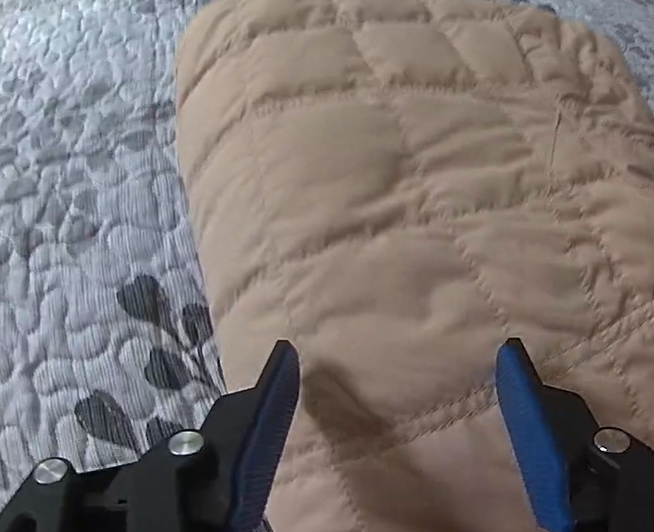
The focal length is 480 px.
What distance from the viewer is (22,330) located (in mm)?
197

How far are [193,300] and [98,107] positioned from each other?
0.535 feet

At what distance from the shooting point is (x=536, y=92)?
0.19 metres

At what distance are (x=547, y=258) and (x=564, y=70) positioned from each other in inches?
4.72

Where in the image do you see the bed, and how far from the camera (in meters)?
(6, 178), 0.245 meters

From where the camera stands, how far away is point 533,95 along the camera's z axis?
7.51 inches

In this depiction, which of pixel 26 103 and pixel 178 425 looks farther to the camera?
pixel 26 103

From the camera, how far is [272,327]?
0.14 metres

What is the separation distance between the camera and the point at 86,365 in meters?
0.19

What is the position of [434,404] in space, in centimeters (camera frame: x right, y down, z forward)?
(2.8, 3.8, 12.4)

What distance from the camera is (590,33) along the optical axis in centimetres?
22.4

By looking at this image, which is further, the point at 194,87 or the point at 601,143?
the point at 194,87

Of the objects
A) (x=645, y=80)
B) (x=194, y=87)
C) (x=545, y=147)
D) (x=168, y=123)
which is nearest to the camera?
(x=545, y=147)

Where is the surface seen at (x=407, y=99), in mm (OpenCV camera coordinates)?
(30, -64, 177)

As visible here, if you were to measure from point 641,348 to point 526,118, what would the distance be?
10.4cm

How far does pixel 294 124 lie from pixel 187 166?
5.8 centimetres

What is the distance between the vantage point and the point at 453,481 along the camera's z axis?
0.381 feet

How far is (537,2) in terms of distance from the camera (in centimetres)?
41.4
